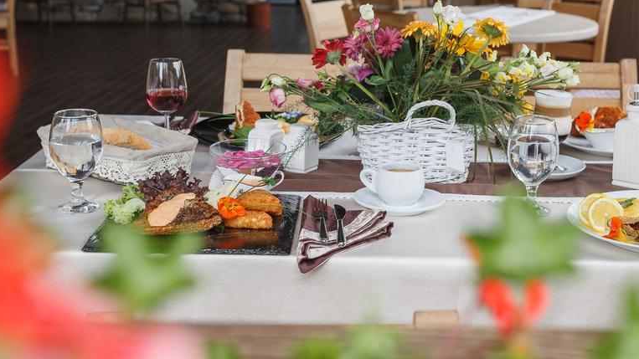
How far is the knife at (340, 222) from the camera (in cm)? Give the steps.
Edges: (340, 204), (340, 245)
Actual size parallel to the image plane ≈ 7.0 cm
Size in pixels = 245 - 204 = 41 px
Focal length ≈ 960 px
Distance = focal length × actual size / size in pixels = 960 × 7.0 / 41 = 163.9 cm
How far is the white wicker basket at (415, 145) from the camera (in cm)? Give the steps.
Edges: (356, 141), (474, 141)
Actual size parallel to the image plane ≈ 24.5 cm
Size in pixels = 474 - 356 = 118 px
Distance = focal length × actual size / size in pixels = 960 × 24.5 / 118 = 199.3 cm
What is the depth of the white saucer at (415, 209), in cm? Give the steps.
Edges: (353, 200), (444, 202)
Actual size parallel to the image plane ≈ 17.3 cm
Size in pixels = √((444 - 353)² + (202 - 200)²) = 91 px
Distance = focal length × actual size / size in pixels = 960 × 17.3 / 91 = 182.5 cm
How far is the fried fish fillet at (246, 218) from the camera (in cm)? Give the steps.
Edges: (224, 220), (274, 222)
Actual size parallel to the image plane ≈ 8.9 cm
Size in pixels = √((274 - 224)² + (222 - 220)²) = 50 px
Distance = focal length × actual size / size in pixels = 960 × 8.9 / 50 = 170.9 cm
